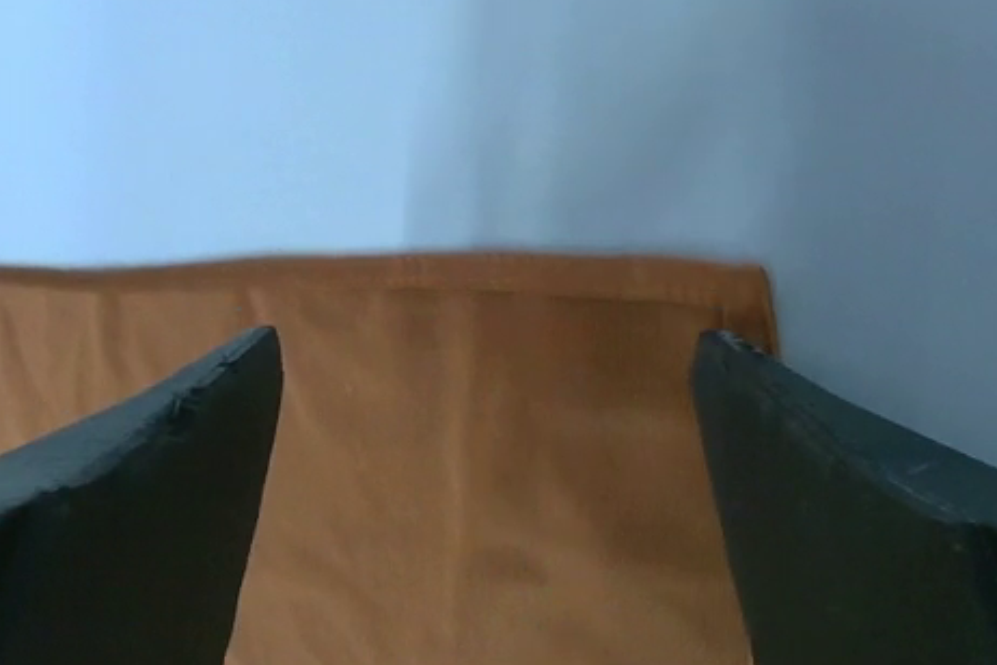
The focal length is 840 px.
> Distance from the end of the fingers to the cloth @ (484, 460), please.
64 mm
